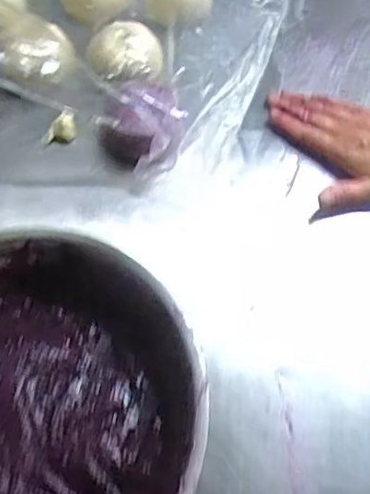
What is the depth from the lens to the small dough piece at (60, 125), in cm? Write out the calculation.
Edges: (64, 111), (64, 143)
Physical span across the view ≈ 3.2 cm
Span in the image = 143 - 111 = 32 px
Focal length ≈ 590 px
Depth = focal length * physical span / span in the image = 590 * 3.2 / 32 = 59.0 cm
